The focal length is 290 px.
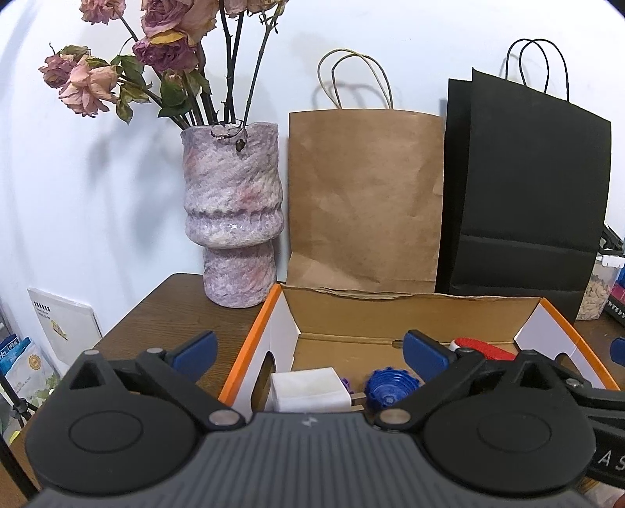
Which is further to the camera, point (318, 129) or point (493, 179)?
point (318, 129)

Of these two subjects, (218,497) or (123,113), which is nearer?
(218,497)

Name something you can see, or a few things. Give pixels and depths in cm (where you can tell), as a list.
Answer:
- blue ridged cap (391, 386): 23.4 cm
- pink-purple vase (231, 218): 32.4 cm
- red-and-white lint brush (484, 347)
- orange-rimmed cardboard box (250, 352): 20.8 cm
- white charger block (308, 391): 19.2 cm
- brown paper bag (364, 196): 34.8 cm

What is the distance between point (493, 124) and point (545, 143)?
8.1 cm

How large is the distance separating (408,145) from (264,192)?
0.600ft

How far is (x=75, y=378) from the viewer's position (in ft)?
0.210

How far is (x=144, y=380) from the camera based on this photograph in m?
0.077

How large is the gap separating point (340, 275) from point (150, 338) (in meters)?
0.260

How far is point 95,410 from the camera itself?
0.049 meters

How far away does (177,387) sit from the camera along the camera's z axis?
0.228ft

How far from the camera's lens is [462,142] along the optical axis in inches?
11.24

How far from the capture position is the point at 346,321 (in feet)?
1.037

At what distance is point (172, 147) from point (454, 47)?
47.1 cm

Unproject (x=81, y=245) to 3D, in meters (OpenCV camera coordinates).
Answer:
(-0.548, -0.038, 0.536)

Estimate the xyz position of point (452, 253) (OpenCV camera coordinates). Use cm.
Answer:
(17.0, -0.9, 32.2)

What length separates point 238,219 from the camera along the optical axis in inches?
12.86

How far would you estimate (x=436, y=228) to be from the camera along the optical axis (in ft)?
1.122

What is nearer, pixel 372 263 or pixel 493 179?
pixel 493 179
